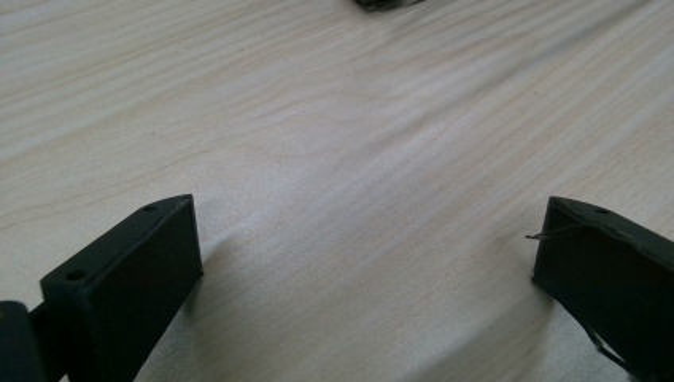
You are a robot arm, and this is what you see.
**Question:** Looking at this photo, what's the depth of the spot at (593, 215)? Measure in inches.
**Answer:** 2.9 in

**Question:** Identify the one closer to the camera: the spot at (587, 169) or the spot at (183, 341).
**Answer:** The spot at (183, 341)

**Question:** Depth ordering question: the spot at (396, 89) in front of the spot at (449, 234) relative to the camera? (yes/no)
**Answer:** No

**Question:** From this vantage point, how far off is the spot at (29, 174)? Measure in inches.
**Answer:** 4.4 in

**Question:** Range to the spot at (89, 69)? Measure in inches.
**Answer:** 5.2 in

